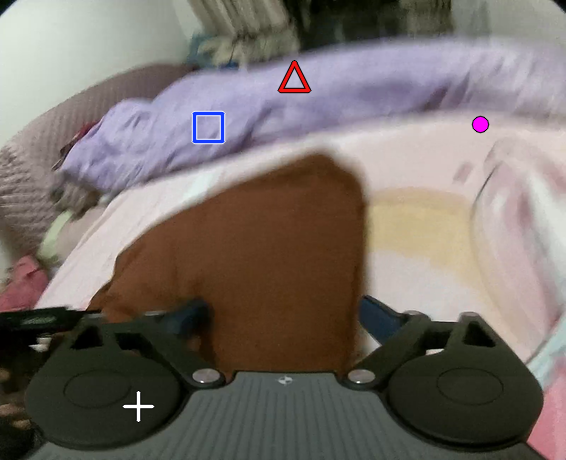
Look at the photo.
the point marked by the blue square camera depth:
611 millimeters.
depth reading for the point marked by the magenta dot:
357 millimeters.
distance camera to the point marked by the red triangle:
680 millimeters.
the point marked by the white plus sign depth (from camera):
41 millimeters.
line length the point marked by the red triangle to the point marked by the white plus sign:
823 millimeters.
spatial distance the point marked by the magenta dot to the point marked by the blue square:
625 millimeters.
